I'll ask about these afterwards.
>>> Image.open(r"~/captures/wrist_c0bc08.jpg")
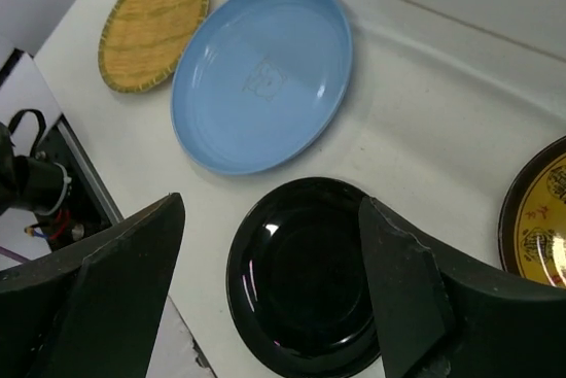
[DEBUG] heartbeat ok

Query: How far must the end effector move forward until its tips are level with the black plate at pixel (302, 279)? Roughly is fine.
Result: That'd be 2 in.
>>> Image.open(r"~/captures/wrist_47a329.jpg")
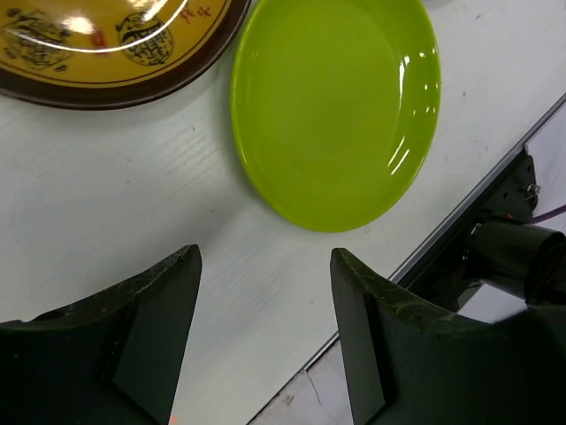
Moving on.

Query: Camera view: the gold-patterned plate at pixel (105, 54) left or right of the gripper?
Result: Easy: left.
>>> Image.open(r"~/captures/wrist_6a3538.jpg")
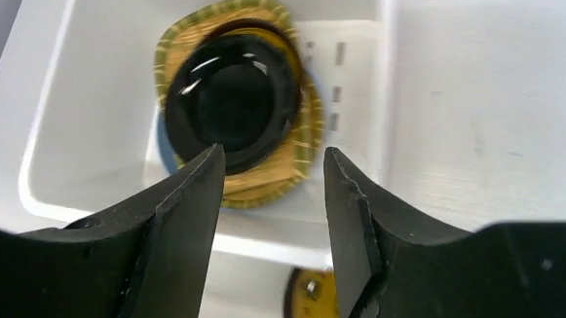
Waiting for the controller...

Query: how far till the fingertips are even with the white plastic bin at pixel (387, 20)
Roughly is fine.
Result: About 6 in along the axis.
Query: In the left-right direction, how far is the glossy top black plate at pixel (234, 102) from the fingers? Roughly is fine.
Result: Maybe 2 in left.
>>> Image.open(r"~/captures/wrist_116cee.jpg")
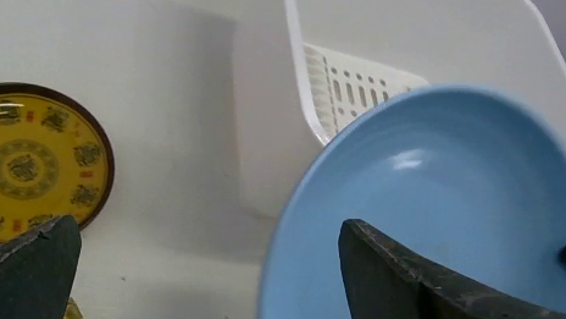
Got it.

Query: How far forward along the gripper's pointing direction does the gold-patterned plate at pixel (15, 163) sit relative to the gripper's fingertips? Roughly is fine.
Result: Roughly 7 in ahead of the tips.
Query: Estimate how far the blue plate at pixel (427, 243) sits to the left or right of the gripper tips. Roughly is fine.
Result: Something like 4 in right.
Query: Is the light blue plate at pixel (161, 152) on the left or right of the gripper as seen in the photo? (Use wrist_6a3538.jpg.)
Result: Pretty sure it's left.
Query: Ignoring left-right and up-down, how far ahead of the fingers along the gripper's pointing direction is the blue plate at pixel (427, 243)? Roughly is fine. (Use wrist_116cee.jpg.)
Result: 2 in from the fingertips.
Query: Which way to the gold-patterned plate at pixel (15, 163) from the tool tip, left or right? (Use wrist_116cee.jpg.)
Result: Easy: left.
